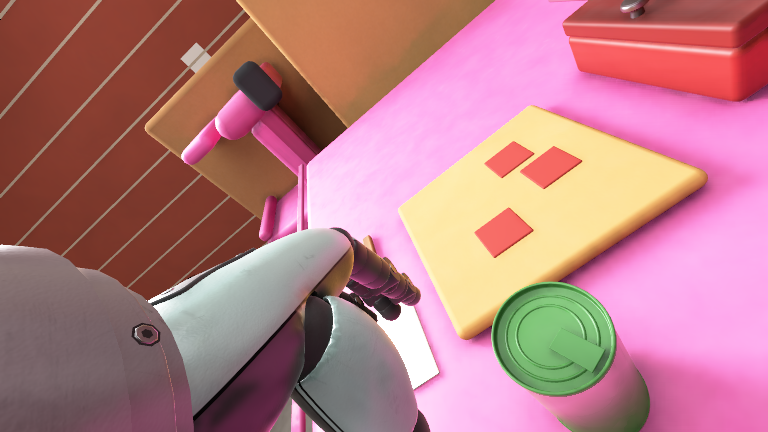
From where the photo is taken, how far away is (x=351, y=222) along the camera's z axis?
632 millimetres

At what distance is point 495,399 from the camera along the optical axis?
280mm

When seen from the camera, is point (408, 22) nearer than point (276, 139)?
Yes

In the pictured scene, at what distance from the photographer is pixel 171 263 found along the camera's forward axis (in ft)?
7.981

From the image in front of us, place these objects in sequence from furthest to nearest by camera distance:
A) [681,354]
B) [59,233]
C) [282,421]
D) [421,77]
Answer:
[59,233] > [282,421] > [421,77] > [681,354]

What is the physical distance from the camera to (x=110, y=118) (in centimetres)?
188.1

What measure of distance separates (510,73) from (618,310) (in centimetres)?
49.3

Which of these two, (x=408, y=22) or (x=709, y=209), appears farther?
(x=408, y=22)

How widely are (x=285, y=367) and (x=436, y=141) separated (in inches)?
23.46

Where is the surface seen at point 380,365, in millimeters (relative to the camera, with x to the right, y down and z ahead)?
(-1, 40, 88)

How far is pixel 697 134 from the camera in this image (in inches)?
12.49

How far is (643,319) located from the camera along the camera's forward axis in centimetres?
25.1

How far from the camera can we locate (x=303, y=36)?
1.031 meters

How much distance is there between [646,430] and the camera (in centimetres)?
21.3

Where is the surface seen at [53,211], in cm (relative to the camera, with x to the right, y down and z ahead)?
(-208.9, -2.8, 207.5)

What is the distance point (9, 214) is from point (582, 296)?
304.9cm

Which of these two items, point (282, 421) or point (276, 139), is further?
point (282, 421)

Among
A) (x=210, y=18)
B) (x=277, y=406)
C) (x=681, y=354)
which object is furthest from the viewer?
(x=210, y=18)

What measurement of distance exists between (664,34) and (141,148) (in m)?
2.431

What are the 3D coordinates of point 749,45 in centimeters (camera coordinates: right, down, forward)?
(31.0, -14.4, 27.8)

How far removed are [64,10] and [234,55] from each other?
1.074m

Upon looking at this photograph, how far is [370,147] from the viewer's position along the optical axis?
0.813m

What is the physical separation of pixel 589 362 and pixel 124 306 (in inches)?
7.89
